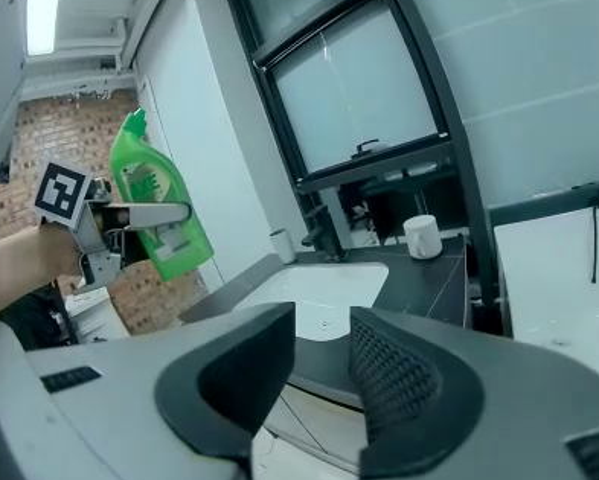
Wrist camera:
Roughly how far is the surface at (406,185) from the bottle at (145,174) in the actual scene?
approx. 118.5 centimeters
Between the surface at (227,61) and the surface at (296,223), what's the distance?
approx. 104.5 centimeters
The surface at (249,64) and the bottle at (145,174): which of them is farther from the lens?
the surface at (249,64)
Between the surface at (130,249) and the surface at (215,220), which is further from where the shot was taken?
the surface at (215,220)
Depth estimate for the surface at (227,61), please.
approx. 104.8 centimeters
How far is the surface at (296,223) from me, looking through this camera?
approx. 139.1 centimeters
